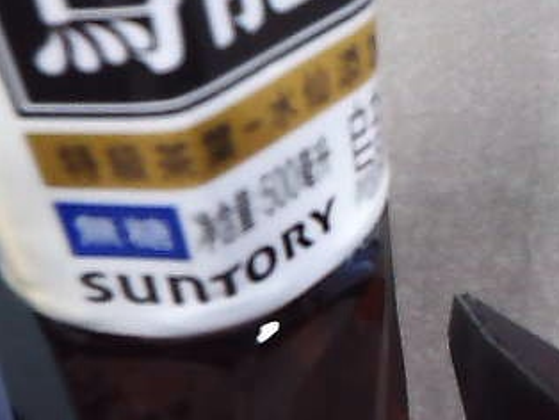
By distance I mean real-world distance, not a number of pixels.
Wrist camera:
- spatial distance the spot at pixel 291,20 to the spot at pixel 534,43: 9 in
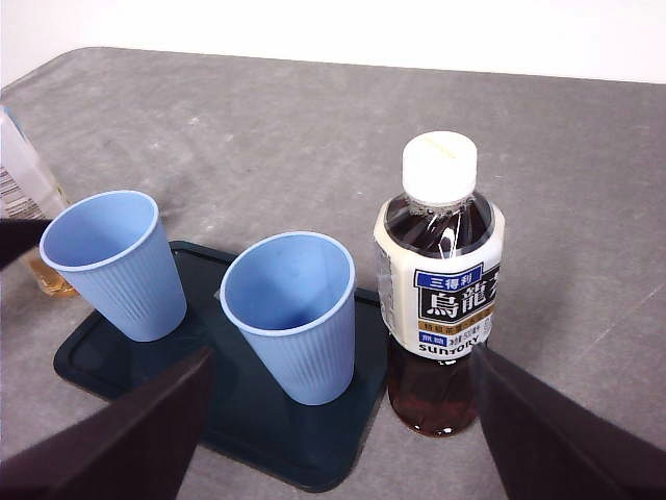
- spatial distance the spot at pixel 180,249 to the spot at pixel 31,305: 6 in
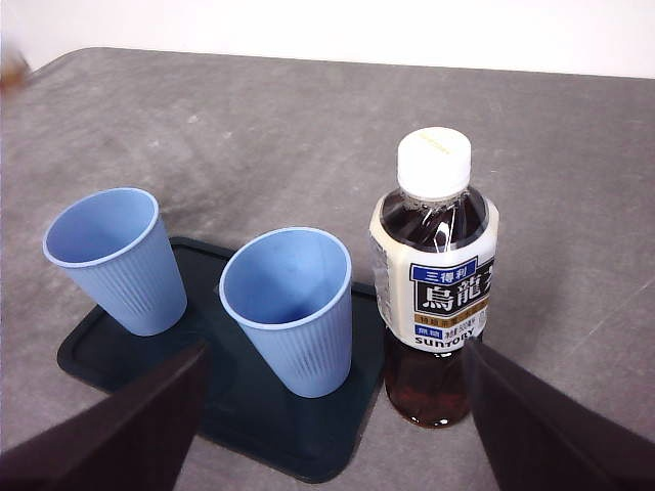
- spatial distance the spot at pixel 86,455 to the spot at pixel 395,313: 7 in
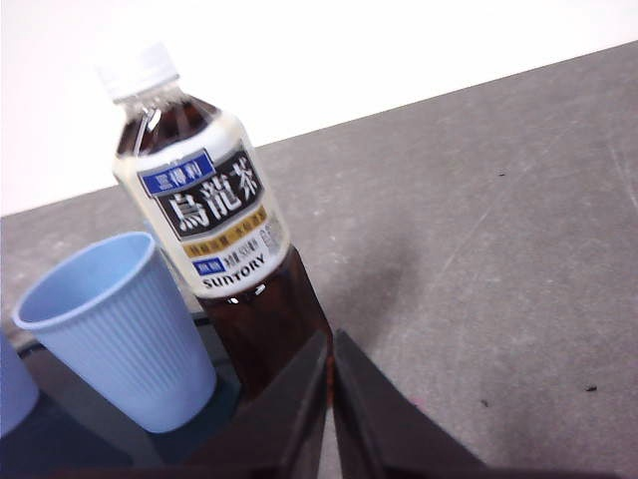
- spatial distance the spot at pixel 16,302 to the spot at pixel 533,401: 22 in
